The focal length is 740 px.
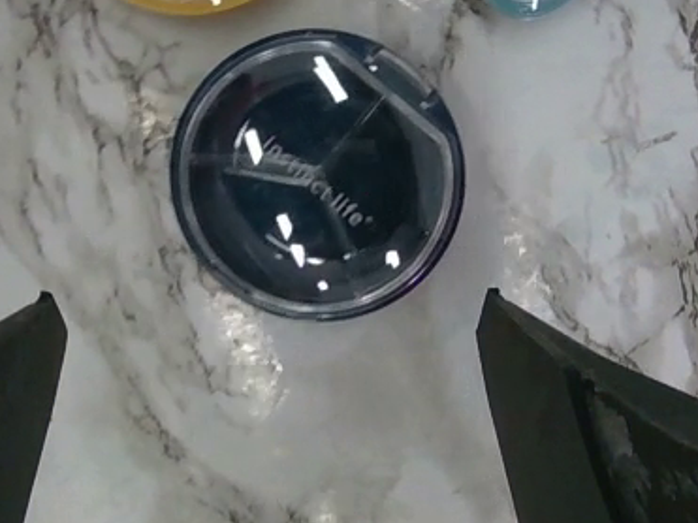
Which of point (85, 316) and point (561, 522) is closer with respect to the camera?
point (561, 522)

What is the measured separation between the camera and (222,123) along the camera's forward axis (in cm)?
18.2

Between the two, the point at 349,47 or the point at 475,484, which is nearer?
the point at 349,47

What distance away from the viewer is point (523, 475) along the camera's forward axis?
0.411 ft

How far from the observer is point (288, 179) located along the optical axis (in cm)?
18.5

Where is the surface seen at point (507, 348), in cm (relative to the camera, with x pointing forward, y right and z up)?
(13.3, 2.8, -1.5)

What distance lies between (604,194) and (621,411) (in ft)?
0.398

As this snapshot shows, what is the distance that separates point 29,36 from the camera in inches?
7.70

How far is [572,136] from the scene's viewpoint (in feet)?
0.646

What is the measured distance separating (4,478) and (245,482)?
0.122 meters

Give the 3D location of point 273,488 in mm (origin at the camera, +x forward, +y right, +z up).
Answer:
(232, -24, -70)

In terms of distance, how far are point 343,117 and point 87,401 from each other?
0.122m

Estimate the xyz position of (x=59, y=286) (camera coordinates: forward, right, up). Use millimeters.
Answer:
(217, -87, -8)

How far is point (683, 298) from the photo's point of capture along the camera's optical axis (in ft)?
0.683

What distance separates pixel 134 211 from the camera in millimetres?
209

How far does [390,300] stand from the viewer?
19.3 centimetres

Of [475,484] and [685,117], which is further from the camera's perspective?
[475,484]

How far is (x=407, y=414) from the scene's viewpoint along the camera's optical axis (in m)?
0.222

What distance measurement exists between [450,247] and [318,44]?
0.222ft

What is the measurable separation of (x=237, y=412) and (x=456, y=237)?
84 mm

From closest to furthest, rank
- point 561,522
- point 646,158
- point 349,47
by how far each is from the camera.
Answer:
point 561,522 < point 349,47 < point 646,158

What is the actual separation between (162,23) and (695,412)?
160 millimetres

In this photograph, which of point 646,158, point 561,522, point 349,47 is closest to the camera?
point 561,522
